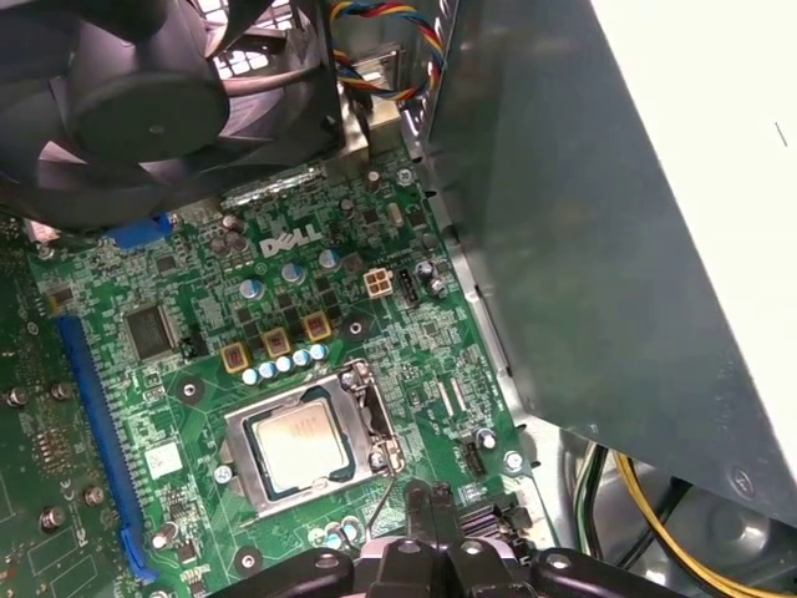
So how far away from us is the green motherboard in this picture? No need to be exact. 22 cm
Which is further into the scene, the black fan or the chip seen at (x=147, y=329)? the chip
